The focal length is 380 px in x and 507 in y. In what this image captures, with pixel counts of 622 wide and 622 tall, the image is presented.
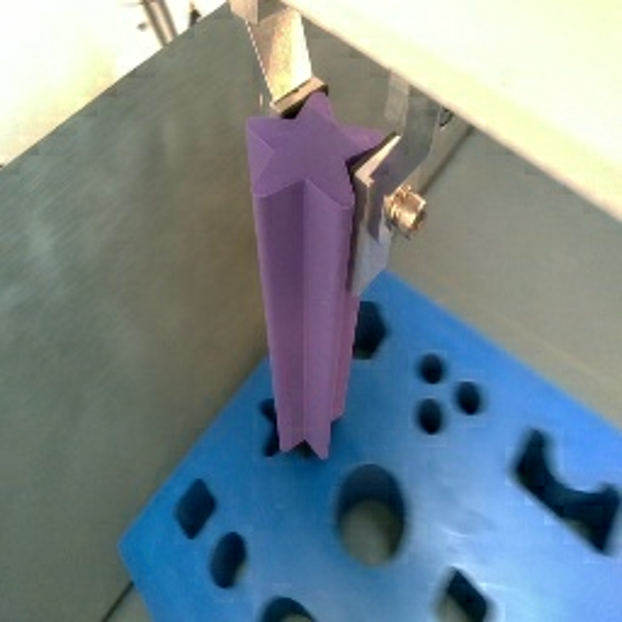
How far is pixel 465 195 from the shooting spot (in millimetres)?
394

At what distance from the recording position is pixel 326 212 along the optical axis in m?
0.120

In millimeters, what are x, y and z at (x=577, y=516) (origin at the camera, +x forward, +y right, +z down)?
(220, 159, 89)

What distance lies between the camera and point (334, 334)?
0.524 feet

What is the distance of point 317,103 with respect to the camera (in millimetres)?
133

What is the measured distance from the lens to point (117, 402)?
258mm

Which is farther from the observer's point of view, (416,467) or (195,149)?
(195,149)

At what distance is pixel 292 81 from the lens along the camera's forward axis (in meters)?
0.129

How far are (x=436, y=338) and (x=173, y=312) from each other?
188 mm

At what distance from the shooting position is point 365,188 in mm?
114

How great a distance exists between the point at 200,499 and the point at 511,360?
212 millimetres

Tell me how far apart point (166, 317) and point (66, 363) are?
2.61 inches

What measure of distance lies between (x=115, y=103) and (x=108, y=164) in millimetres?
33

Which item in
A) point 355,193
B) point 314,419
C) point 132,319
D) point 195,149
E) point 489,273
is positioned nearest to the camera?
point 355,193

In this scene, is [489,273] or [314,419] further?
[489,273]

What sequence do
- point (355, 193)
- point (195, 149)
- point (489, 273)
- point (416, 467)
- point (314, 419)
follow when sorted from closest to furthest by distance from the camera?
point (355, 193) → point (314, 419) → point (416, 467) → point (195, 149) → point (489, 273)

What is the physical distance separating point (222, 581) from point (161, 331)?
0.433 feet

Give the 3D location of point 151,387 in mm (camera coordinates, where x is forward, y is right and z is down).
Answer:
(269, -108, 39)

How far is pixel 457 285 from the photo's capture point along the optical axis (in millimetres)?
342

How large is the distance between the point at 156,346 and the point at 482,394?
0.221 metres

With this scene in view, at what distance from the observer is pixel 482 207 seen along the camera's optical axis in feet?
1.255

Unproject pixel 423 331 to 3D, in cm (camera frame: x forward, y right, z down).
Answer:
(26.6, 8.4, 0.9)
